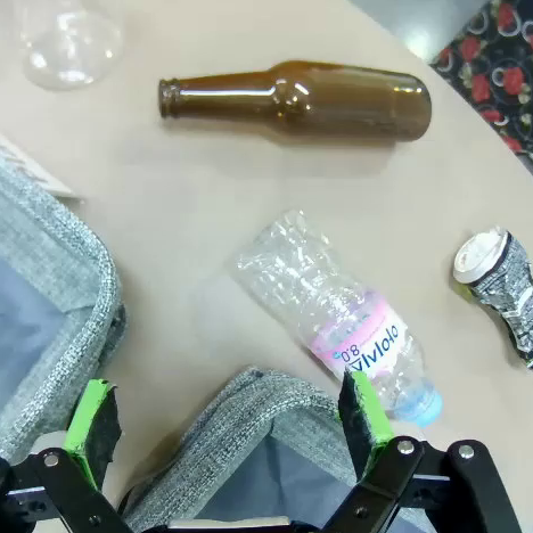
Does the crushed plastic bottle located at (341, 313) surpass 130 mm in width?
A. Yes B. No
B

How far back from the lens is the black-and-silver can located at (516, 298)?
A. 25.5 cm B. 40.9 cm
A

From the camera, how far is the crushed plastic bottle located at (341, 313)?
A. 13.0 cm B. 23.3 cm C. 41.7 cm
B

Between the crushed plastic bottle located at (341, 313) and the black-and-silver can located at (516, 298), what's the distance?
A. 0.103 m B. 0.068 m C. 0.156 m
C

